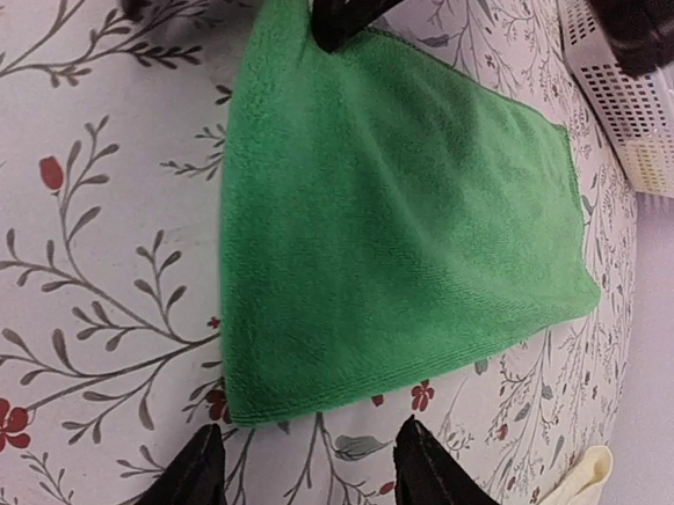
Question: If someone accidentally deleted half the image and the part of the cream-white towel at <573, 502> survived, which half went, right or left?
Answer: left

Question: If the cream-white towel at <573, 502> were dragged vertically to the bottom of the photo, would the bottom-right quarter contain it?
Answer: yes

